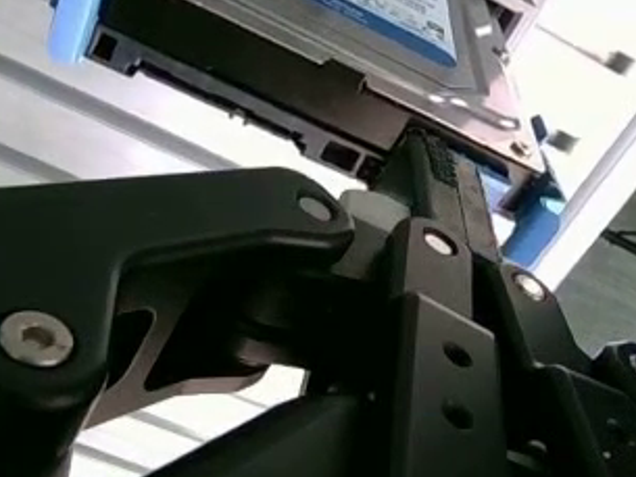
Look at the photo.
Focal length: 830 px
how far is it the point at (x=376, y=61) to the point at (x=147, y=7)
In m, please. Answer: around 0.049 m
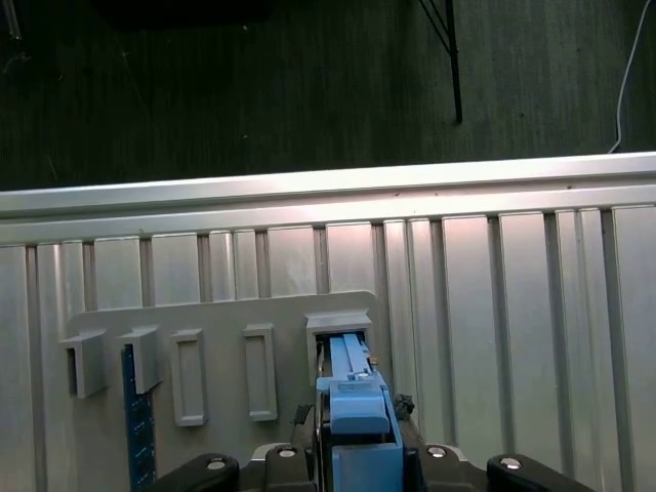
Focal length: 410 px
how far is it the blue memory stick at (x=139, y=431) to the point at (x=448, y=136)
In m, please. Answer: around 1.040 m
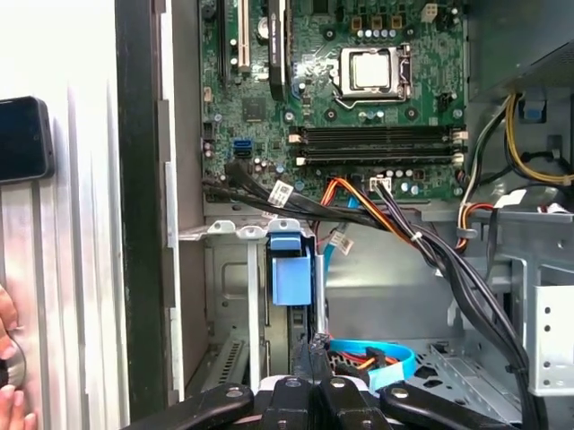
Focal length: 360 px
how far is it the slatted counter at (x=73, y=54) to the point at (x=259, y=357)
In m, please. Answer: around 0.344 m
